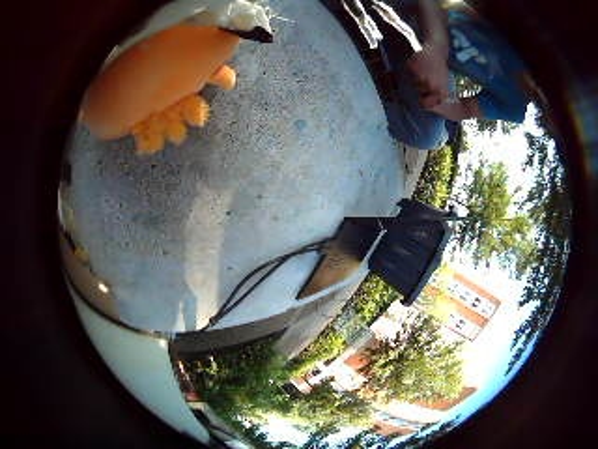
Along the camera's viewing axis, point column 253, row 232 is 16.3 centimeters out.
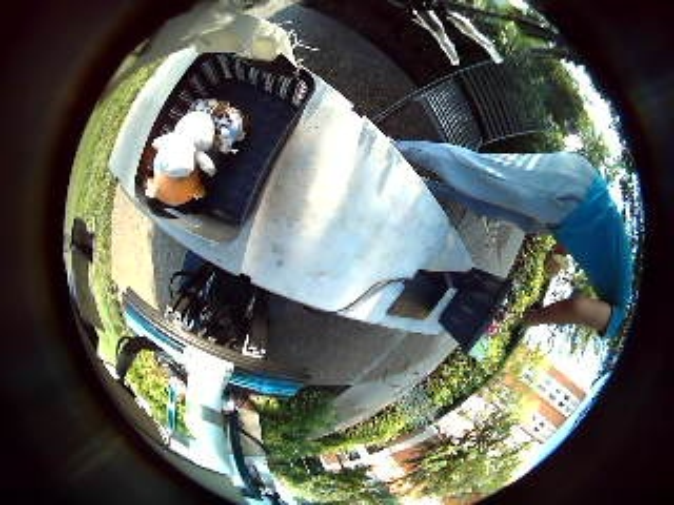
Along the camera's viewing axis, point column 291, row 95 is 28.7 centimeters out.
